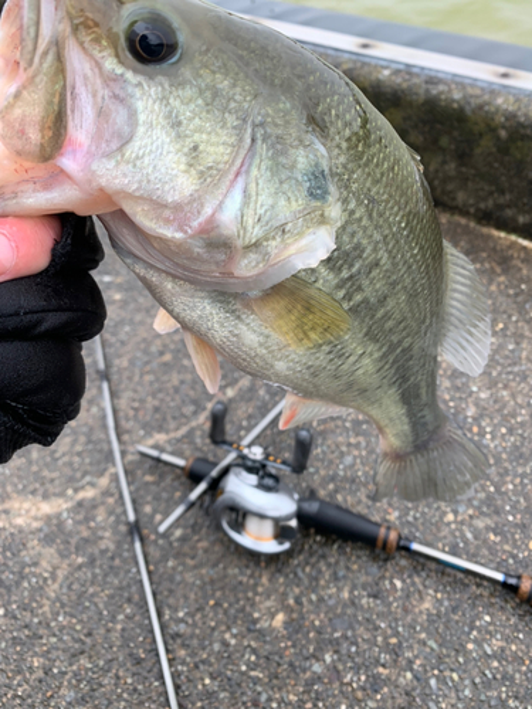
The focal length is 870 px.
**Question:** how long is the thing, the baitcasting reel @ (256, 491)
**Answer:** Estimated 10.7 cm.

**Question:** Can you measure the baitcasting reel @ (256, 491) to the rod grip @ (346, 525)?
**Answer:** The distance is about 7.1 cm.

